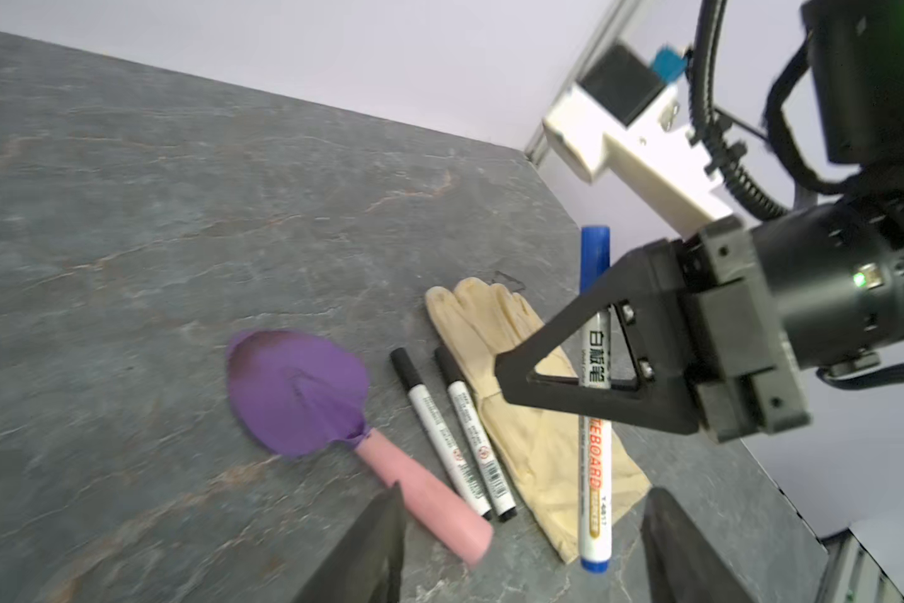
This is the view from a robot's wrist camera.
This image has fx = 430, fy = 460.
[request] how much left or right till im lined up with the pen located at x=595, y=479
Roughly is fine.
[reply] Close to 3cm right.
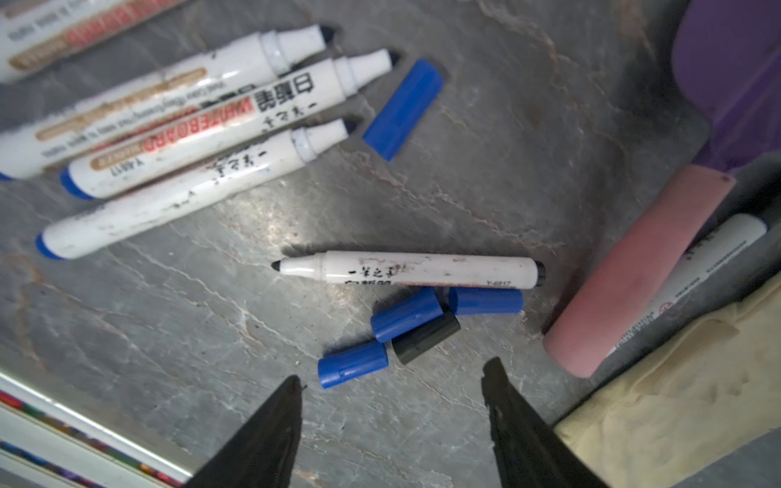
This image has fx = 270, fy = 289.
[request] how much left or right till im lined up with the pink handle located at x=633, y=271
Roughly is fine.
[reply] Close to 11cm right.
